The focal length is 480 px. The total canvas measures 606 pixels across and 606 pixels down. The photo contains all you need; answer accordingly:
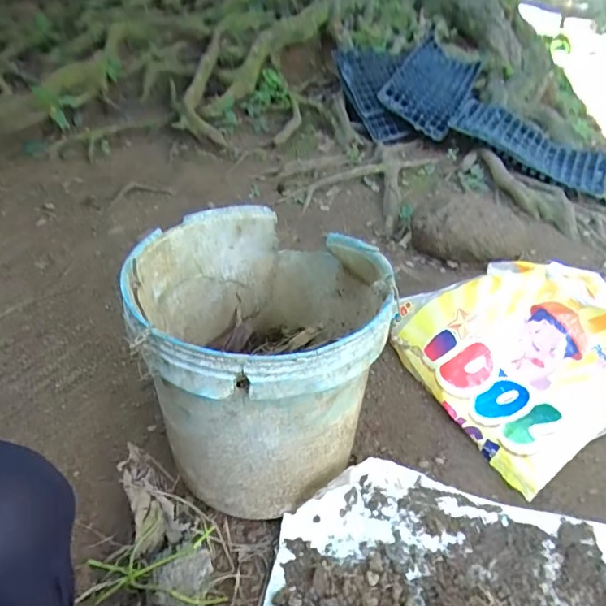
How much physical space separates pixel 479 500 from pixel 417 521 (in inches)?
4.11

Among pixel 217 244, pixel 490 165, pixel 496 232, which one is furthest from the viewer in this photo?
pixel 490 165

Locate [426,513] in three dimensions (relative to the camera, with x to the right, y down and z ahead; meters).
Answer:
(0.170, 0.291, 0.662)

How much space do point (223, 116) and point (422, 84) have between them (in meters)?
0.682

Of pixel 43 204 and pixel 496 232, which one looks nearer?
pixel 496 232

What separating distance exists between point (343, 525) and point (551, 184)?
1248 mm

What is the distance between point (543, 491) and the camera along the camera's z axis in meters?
0.700

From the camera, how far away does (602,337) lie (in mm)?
757

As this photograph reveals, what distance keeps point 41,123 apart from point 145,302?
1.308 m

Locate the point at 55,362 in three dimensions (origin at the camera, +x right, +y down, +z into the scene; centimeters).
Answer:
(-44.5, 10.7, 86.1)

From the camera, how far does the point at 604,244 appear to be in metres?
1.293

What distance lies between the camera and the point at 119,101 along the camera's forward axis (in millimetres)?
1888

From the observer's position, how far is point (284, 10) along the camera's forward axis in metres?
1.834

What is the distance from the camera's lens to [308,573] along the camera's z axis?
0.595 metres

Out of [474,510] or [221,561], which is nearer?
[221,561]

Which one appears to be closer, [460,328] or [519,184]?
[460,328]

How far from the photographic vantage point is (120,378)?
82.7 cm

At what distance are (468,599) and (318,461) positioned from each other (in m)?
0.243

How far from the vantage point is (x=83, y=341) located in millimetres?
910

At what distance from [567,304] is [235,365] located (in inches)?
23.19

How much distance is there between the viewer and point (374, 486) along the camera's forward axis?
67.6 cm

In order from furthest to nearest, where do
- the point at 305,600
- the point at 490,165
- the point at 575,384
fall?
1. the point at 490,165
2. the point at 575,384
3. the point at 305,600

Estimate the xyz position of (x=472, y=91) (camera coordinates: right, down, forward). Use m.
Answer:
(0.593, -0.741, 1.675)
